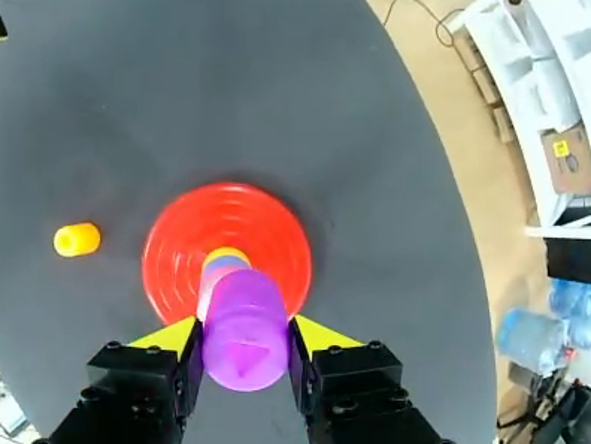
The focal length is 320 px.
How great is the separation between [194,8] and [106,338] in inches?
15.81

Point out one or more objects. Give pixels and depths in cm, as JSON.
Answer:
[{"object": "purple cylinder", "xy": [245, 329], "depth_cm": 8.8}]

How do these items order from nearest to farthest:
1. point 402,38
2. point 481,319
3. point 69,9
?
1. point 69,9
2. point 481,319
3. point 402,38

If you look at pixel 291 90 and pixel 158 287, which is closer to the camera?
pixel 158 287

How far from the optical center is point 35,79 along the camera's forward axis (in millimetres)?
261

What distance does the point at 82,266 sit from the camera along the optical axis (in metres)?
0.284

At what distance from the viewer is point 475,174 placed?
1.222 m

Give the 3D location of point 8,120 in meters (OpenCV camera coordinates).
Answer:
(-0.353, -0.124, 0.255)

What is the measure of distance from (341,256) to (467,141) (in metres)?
1.189

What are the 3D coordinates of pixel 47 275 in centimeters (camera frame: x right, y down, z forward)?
(-27.8, 6.6, 27.3)

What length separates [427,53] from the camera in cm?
116.7

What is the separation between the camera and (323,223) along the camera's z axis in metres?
0.336

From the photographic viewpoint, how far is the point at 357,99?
0.343 meters

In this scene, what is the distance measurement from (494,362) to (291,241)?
15.70 inches

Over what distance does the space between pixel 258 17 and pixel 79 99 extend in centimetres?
23.3

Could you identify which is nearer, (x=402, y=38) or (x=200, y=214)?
(x=200, y=214)

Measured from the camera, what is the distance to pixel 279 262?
304 millimetres

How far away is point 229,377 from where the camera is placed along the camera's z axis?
0.087m
